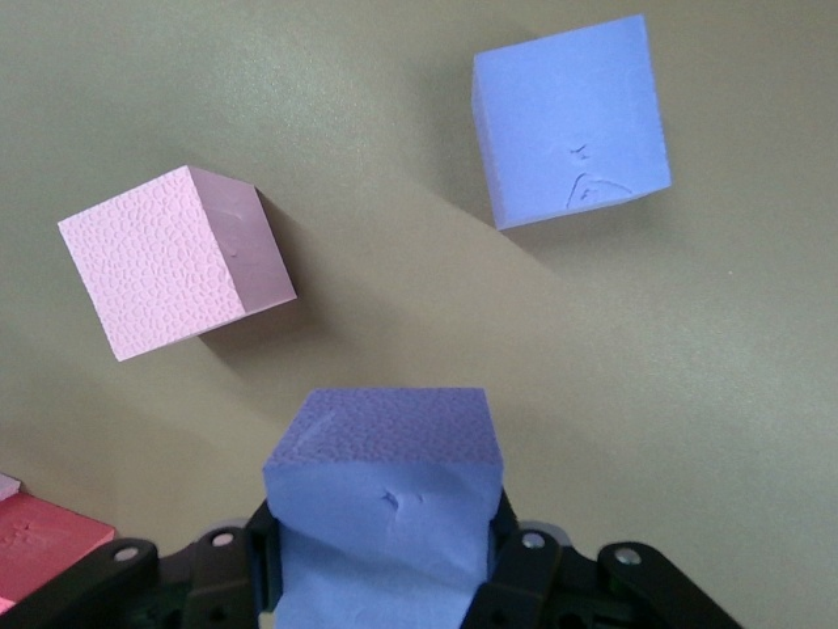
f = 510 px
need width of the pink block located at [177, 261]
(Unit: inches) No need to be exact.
3 inches
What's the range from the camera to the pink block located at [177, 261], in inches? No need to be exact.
8 inches
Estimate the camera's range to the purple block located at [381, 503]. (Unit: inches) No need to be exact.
5 inches
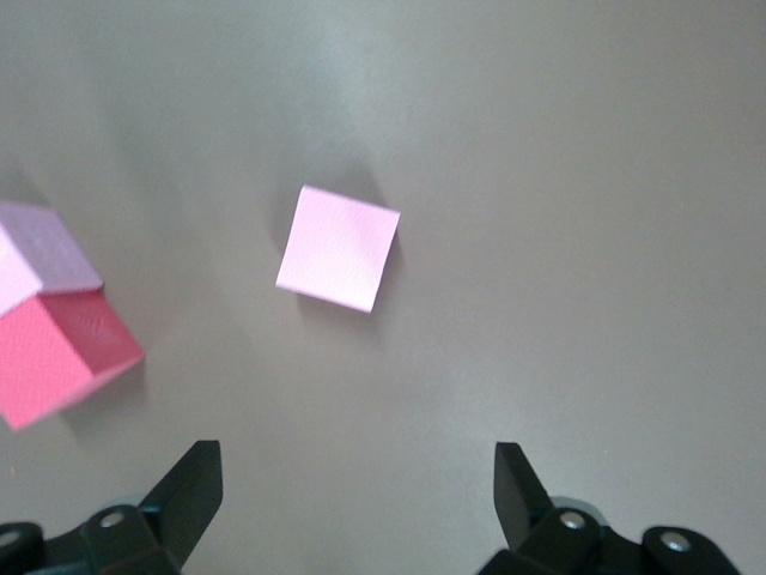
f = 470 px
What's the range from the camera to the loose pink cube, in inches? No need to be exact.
11 inches
